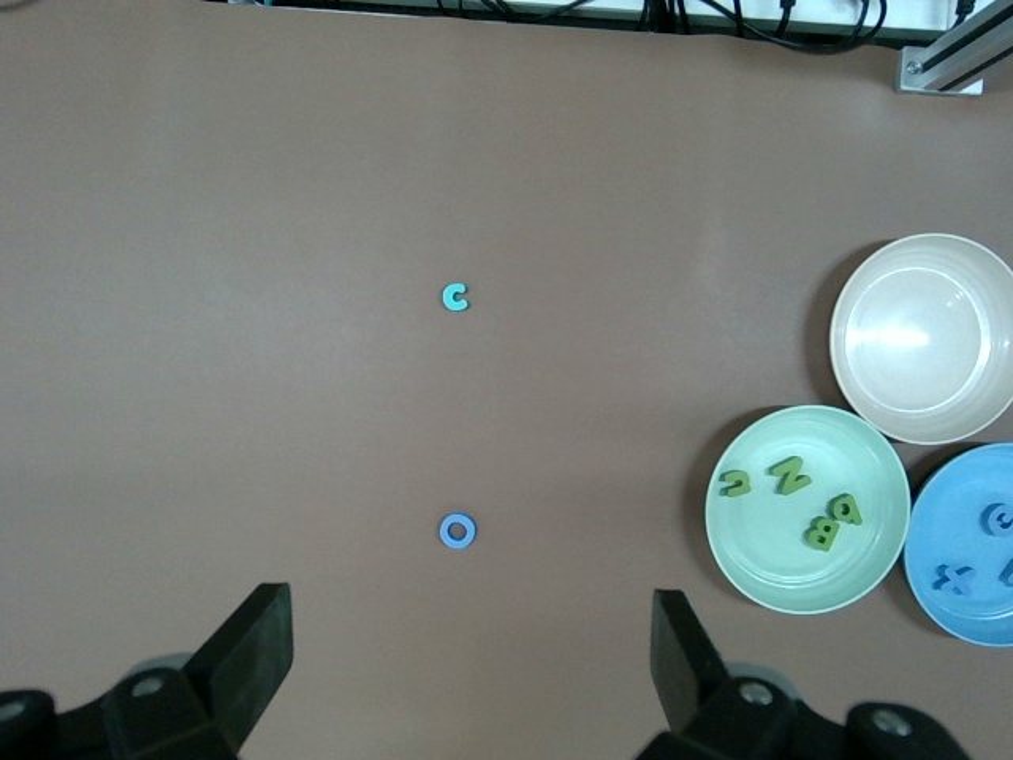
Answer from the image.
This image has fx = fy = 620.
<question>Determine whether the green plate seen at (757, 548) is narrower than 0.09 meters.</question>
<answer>No</answer>
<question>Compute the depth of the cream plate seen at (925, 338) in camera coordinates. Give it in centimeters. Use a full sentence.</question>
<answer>Relative to the camera, the cream plate seen at (925, 338) sits at a depth of 59.0 centimeters.</answer>
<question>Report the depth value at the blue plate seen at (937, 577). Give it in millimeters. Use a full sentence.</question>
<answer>The z-distance from the camera to the blue plate seen at (937, 577) is 597 millimeters.</answer>
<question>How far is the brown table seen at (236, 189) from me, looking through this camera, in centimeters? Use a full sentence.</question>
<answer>The brown table seen at (236, 189) sits 55.9 centimeters from the camera.</answer>
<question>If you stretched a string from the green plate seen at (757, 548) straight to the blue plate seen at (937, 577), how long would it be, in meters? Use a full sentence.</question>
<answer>The distance from the green plate seen at (757, 548) to the blue plate seen at (937, 577) is 0.185 meters.</answer>
